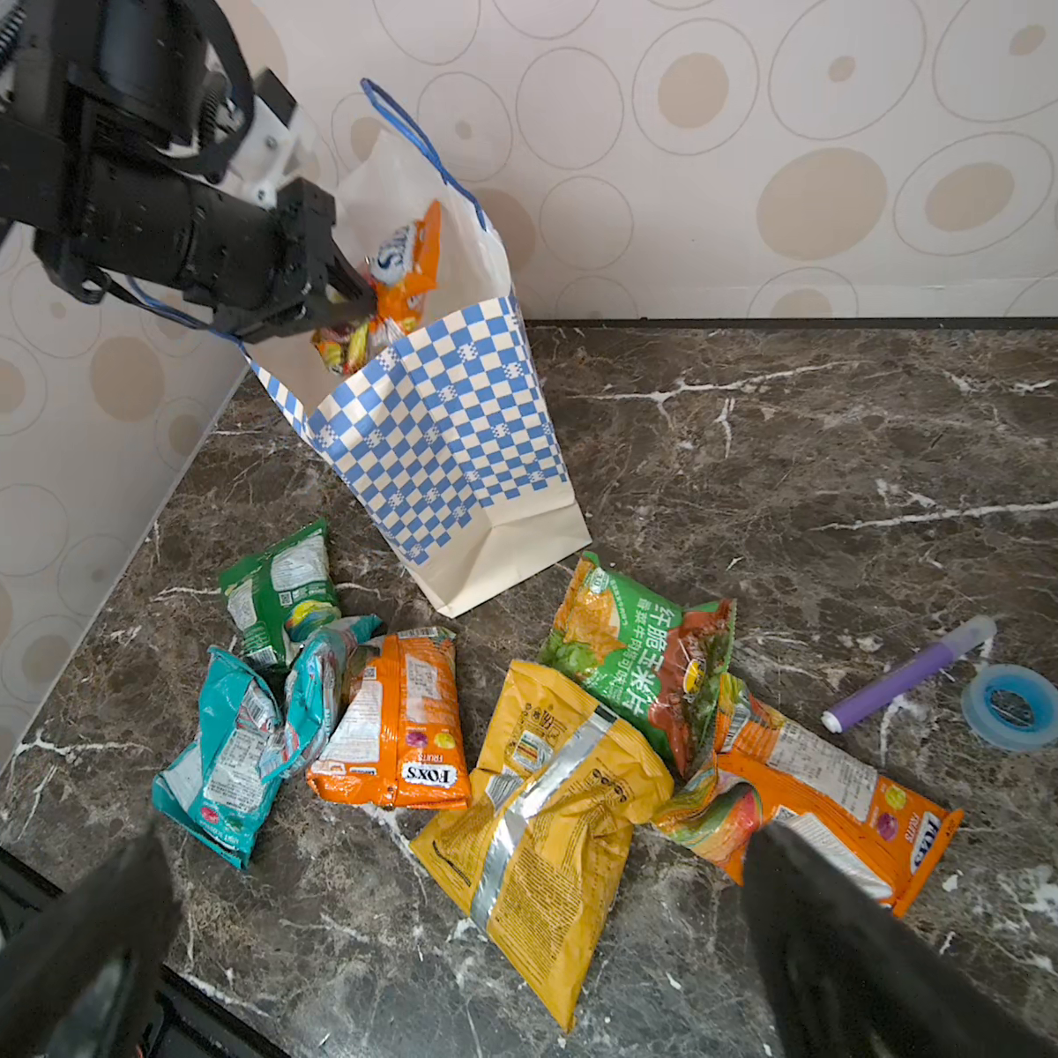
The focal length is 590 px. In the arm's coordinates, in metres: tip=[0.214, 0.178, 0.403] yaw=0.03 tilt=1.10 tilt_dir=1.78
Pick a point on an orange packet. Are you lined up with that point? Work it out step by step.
Orange packet: pixel (389, 762)
Spot straight below the gripper: (655, 944)
Gap right in the picture ≈ -0.180 m
Gap up in the picture ≈ 0.110 m
Picture right, in the arm's axes = (cos(yaw), sin(yaw)) = (cos(0.03), sin(0.03)) = (1.000, 0.030)
Picture up, in the arm's axes = (-sin(yaw), cos(yaw)) = (-0.030, 1.000)
Move = gap right × picture right + gap up × picture up = -0.180 × (1.000, 0.030) + 0.110 × (-0.030, 1.000) = (-0.183, 0.105) m
Goal = tip + move = (0.214, 0.178) + (-0.183, 0.105) = (0.031, 0.283) m
Length of the move = √((-0.183)² + 0.105²) = 0.211 m
Lined up (within 0.02 m)? 0.211 ≥ 0.02, so no
